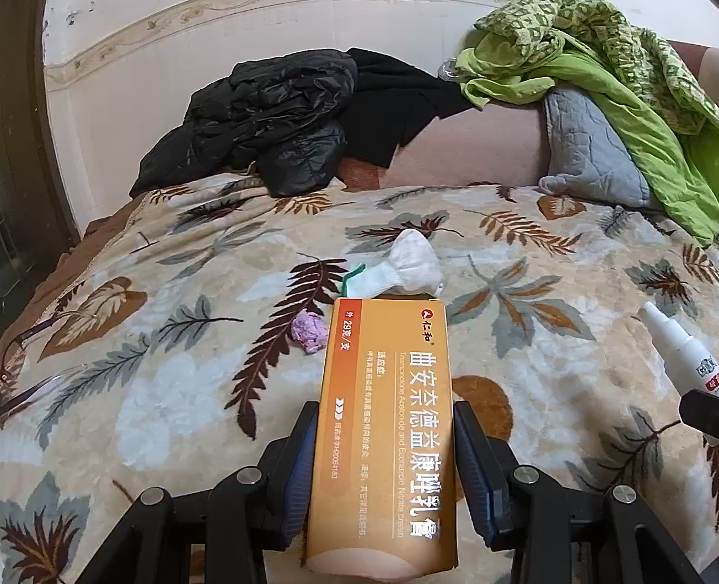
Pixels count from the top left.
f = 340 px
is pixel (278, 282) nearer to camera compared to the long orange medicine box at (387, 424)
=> No.
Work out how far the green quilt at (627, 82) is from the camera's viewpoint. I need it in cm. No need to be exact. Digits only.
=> 52
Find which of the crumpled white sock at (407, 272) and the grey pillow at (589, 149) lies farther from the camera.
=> grey pillow
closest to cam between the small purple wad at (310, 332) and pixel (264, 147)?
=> small purple wad at (310, 332)
